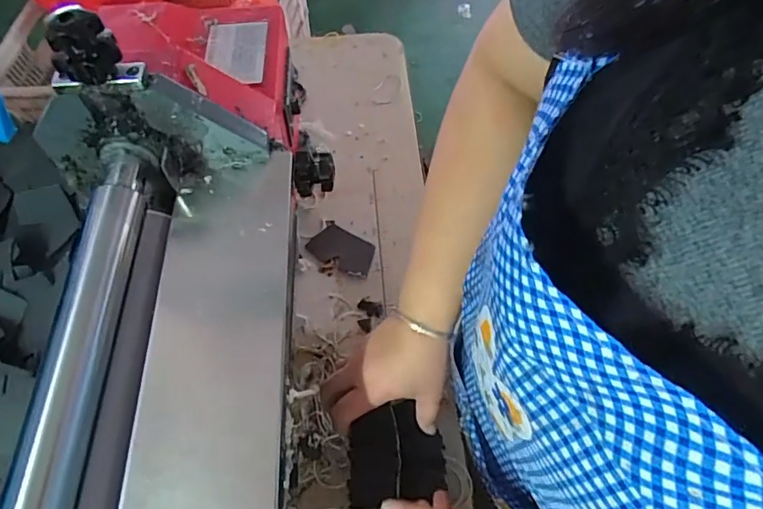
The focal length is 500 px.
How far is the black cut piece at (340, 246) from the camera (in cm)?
62.4
